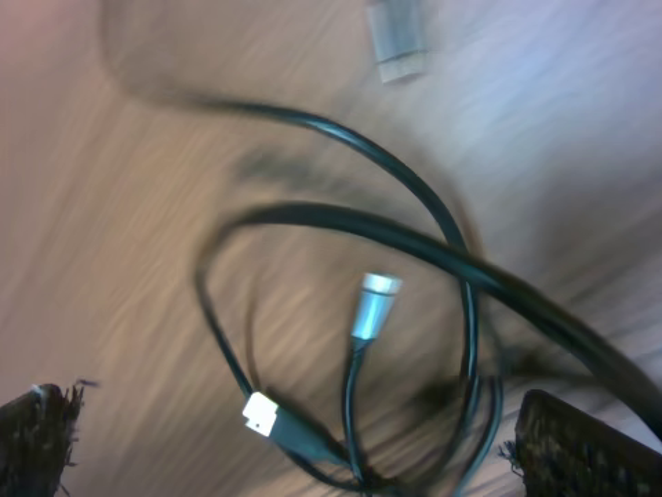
sideways move needed to align with the silver-tipped plug, in centimeters? Round it. Reply in plain English.
Answer:
Something like 3 centimeters right.
Given the gripper's current pointing direction, how far ahead of the fingertips is the silver-tipped plug, in centimeters? Round it. Reply in plain English.
Answer:
9 centimeters along the approach axis.
